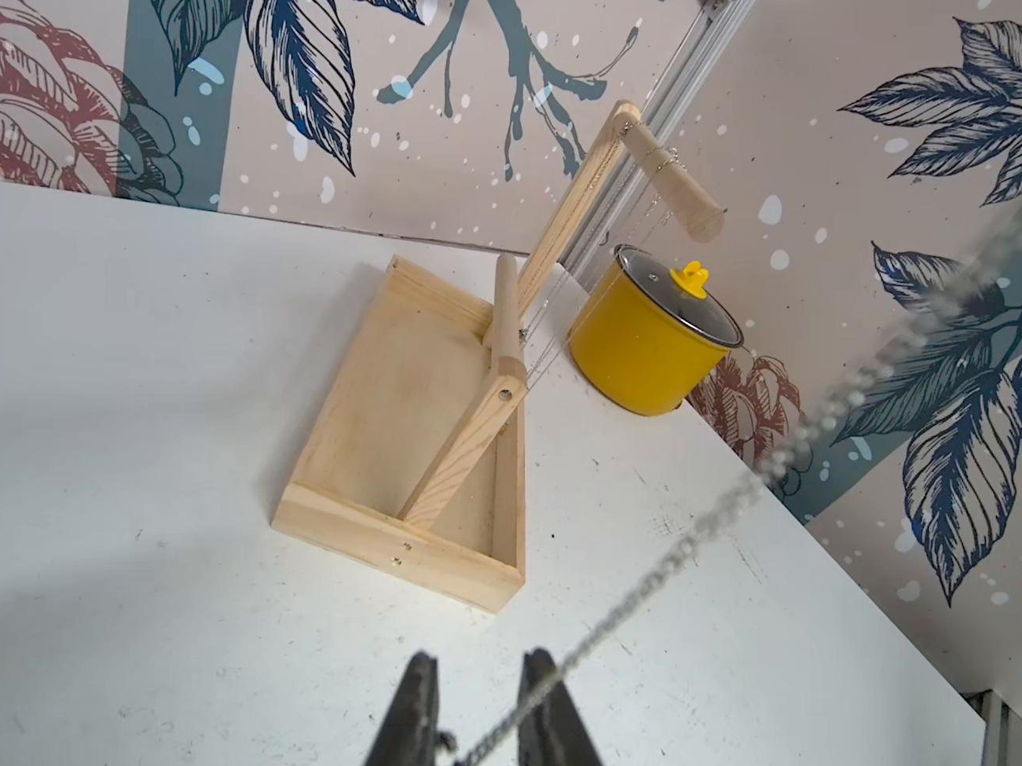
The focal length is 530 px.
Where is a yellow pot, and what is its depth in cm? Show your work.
Pixel: (650, 333)
Endpoints: (603, 280), (701, 379)
Span in pixels = √((701 − 603)² + (379 − 280)²) = 139 px
True span ≈ 14.8 cm
Distance = focal length × true span ÷ span in pixels = 530 × 14.8 ÷ 139 = 56.4 cm
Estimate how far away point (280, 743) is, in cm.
23.8
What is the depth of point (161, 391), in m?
0.338
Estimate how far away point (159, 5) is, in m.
0.418
